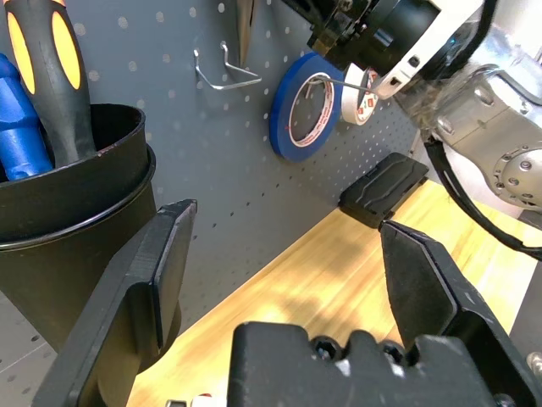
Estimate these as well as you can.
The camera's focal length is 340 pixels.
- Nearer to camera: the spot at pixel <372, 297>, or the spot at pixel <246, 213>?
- the spot at pixel <246, 213>
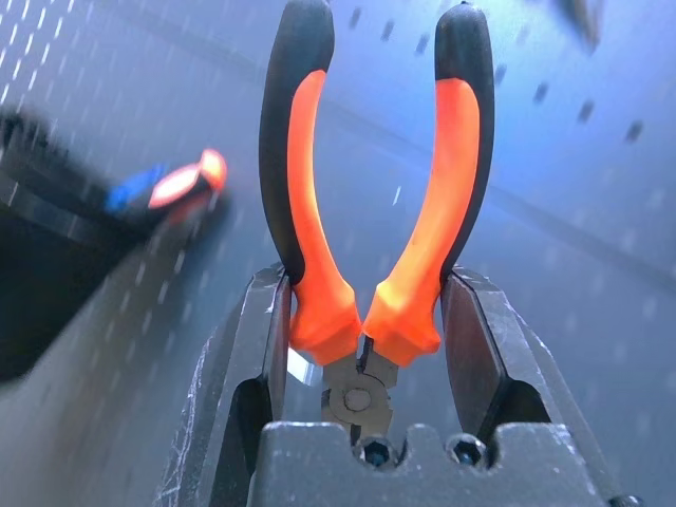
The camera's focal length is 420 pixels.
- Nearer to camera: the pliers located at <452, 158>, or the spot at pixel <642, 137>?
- the pliers located at <452, 158>
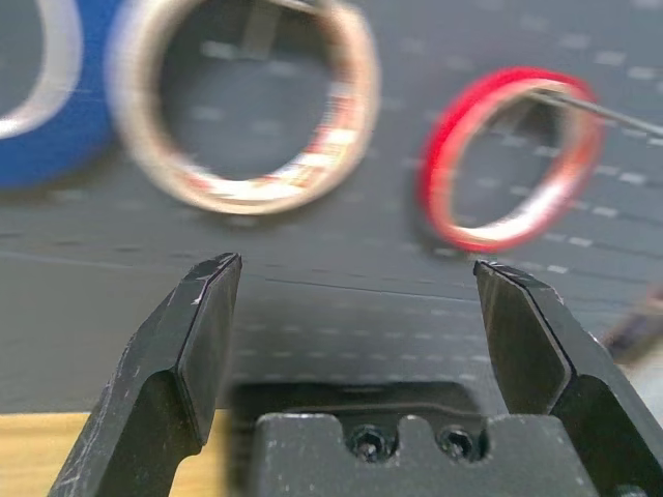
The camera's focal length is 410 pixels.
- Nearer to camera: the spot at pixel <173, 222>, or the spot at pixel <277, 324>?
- the spot at pixel <173, 222>
